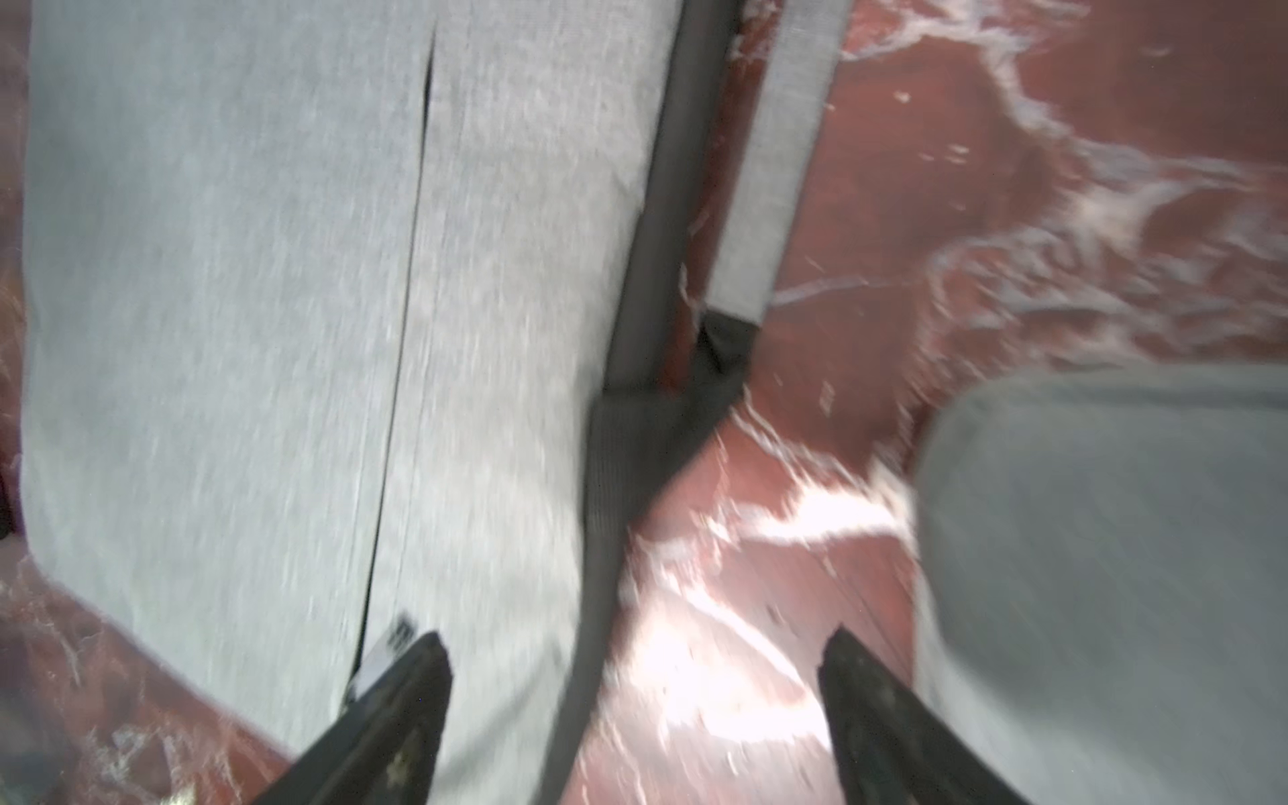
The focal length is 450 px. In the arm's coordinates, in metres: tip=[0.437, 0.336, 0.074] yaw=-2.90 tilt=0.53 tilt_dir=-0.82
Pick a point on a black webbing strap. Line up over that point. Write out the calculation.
Black webbing strap: at (646, 426)
Where the gripper would land: (688, 554)
Offset right in the image ≈ -0.007 m
Offset up in the image ≈ 0.044 m
Image right, in the arm's axes = (cos(yaw), sin(yaw)) = (cos(-2.90), sin(-2.90)) = (-0.971, -0.239)
Image up, in the arm's axes = (-sin(yaw), cos(yaw)) = (0.239, -0.971)
Move = offset right × image right + offset up × image up = -0.007 × (-0.971, -0.239) + 0.044 × (0.239, -0.971) = (0.017, -0.041) m
Goal = tip + move = (0.437, 0.336) + (0.017, -0.041) = (0.454, 0.295) m
Distance to move = √(0.017² + (-0.041)²) = 0.044 m
Lined up before the move (within 0.02 m)? 0.044 ≥ 0.02, so no
